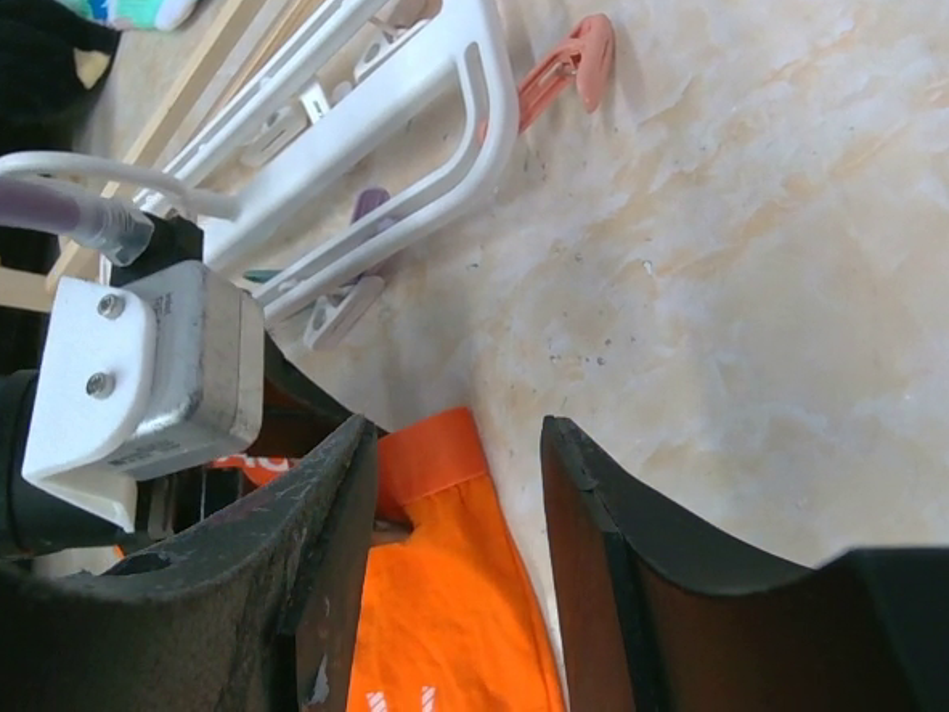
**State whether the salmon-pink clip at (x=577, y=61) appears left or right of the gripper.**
I'm going with right.

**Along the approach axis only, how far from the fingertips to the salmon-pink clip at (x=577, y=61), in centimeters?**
Around 17.4 centimeters to go.

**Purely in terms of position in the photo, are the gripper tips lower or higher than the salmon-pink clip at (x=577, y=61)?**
In the photo, the gripper tips appear lower than the salmon-pink clip at (x=577, y=61).

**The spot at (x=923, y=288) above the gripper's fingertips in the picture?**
Yes.

